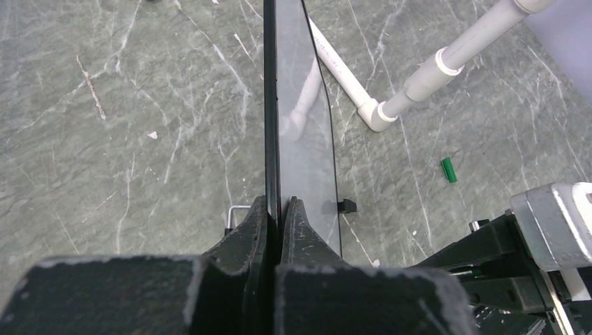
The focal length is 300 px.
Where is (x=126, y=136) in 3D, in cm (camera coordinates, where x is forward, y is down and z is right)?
(40.0, -4.4, -22.5)

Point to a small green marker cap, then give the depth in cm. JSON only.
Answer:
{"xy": [448, 169], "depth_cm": 48.6}

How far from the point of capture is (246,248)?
0.275ft

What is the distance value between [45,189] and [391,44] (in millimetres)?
572

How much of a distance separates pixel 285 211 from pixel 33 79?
458 millimetres

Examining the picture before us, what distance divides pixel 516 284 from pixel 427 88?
232 mm

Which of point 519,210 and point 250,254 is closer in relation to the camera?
point 250,254

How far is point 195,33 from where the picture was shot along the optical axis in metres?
0.47

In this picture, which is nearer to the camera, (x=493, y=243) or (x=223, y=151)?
(x=493, y=243)

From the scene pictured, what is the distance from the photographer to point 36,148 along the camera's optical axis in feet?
1.22

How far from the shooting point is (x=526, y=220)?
0.527 feet

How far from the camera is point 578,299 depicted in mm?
180

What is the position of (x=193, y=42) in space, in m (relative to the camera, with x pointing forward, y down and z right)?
(0.459, -0.194, -0.157)

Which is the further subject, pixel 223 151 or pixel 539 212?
pixel 223 151

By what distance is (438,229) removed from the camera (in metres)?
0.46

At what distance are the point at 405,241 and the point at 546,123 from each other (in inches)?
15.76

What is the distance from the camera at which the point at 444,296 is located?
35 millimetres

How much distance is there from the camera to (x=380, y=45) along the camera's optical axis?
53.9cm
